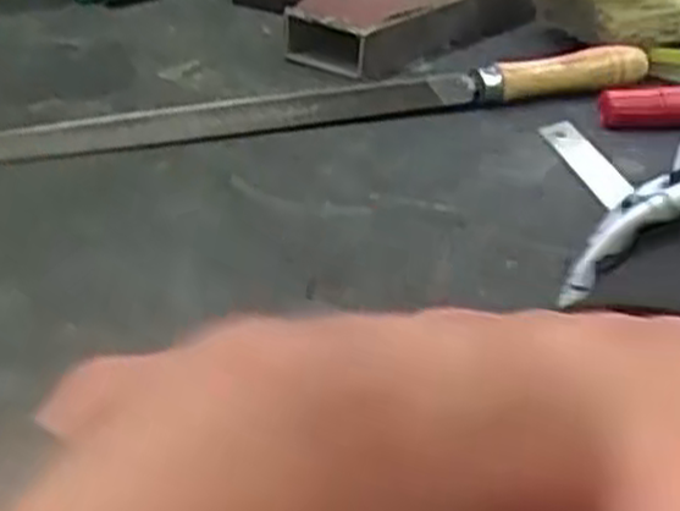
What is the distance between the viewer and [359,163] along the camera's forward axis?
37.3cm

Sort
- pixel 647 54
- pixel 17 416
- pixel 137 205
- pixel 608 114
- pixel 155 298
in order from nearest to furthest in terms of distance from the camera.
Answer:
pixel 17 416
pixel 155 298
pixel 137 205
pixel 608 114
pixel 647 54

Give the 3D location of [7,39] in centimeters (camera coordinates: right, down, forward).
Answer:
(-17.9, -11.6, 50.0)

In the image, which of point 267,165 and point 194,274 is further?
point 267,165

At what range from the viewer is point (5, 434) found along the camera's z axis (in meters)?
0.233

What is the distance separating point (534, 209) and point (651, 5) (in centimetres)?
19.4

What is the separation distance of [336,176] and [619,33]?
199mm

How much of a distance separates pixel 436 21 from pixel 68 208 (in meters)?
0.252

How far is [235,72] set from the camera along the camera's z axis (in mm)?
470

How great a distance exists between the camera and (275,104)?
0.402 m

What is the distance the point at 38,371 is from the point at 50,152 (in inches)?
5.41

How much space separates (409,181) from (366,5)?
0.555 feet

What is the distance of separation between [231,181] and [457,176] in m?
0.089

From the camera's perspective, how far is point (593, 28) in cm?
49.9

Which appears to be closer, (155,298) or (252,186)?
(155,298)

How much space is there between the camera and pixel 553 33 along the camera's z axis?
0.547 meters

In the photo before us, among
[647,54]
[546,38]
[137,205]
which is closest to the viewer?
[137,205]

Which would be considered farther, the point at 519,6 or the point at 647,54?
the point at 519,6

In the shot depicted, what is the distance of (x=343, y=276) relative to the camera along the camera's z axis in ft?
1.007

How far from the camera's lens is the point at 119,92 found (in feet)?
1.419

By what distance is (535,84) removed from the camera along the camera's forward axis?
17.56 inches

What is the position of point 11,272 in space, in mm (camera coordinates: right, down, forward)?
(-104, 5, 293)

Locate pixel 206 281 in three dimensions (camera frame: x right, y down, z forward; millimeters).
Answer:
(-42, 8, 294)
